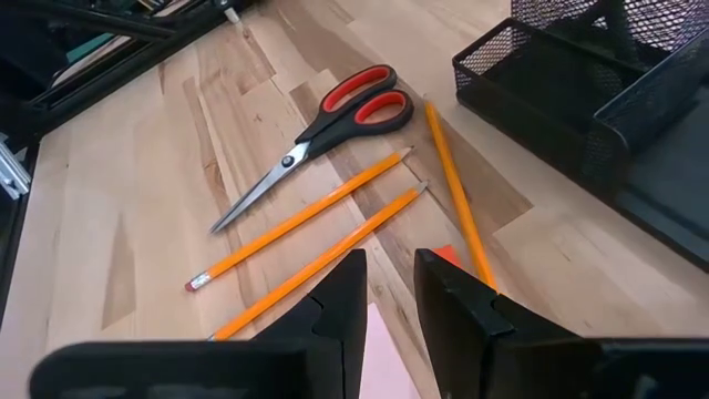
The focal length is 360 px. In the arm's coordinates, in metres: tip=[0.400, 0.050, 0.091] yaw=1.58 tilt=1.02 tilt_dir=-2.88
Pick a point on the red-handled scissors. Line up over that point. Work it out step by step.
Red-handled scissors: pixel (316, 132)
Spot straight below the gripper: (454, 338)
Error right in the picture ≈ -0.084 m
Error up in the picture ≈ 0.162 m
Picture right, in the arm's axes = (cos(yaw), sin(yaw)) = (cos(1.58), sin(1.58)) = (-0.009, 1.000)
Picture up, in the arm's axes = (-sin(yaw), cos(yaw)) = (-1.000, -0.009)
Move = error right × picture right + error up × picture up = -0.084 × (-0.009, 1.000) + 0.162 × (-1.000, -0.009) = (-0.161, -0.085) m
Target = tip + move = (0.400, 0.050) + (-0.161, -0.085) = (0.239, -0.035) m
Length of the move = √((-0.161)² + (-0.085)²) = 0.182 m
Lined up already (within 0.02 m)? 0.182 ≥ 0.02, so no
